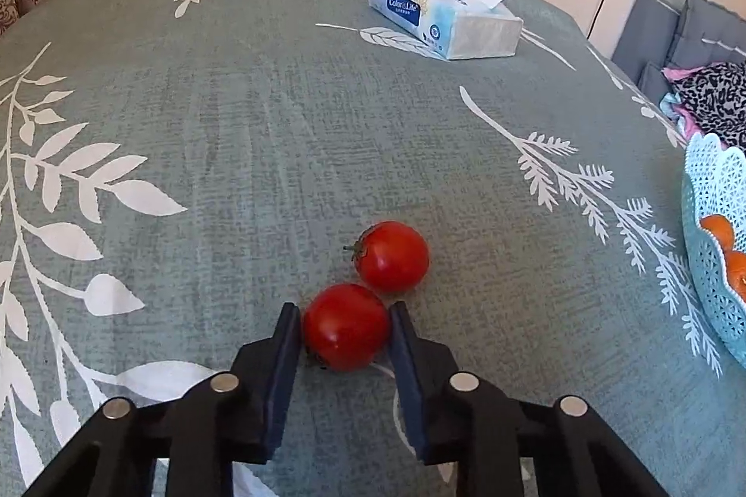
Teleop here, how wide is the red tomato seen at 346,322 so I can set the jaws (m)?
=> 0.026 m.
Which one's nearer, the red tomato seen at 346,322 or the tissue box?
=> The red tomato.
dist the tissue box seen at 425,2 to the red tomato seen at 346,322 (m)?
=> 0.255 m.
